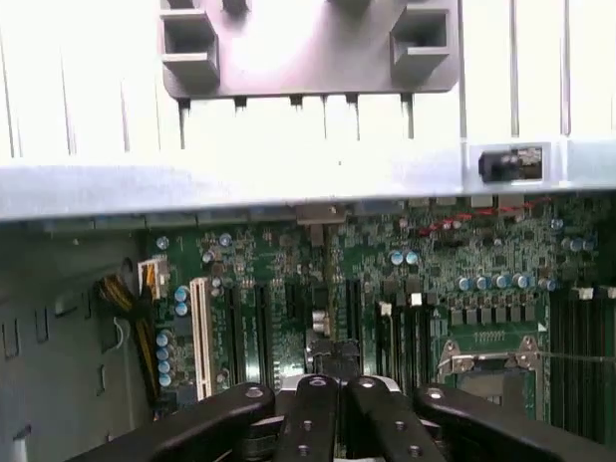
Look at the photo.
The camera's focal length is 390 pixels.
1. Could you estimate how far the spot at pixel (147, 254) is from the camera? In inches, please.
10.4 inches
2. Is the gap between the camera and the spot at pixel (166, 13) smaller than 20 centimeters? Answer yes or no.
No
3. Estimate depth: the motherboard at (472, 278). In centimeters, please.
27.1 centimeters
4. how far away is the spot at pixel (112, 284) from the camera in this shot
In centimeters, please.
19.9 centimeters
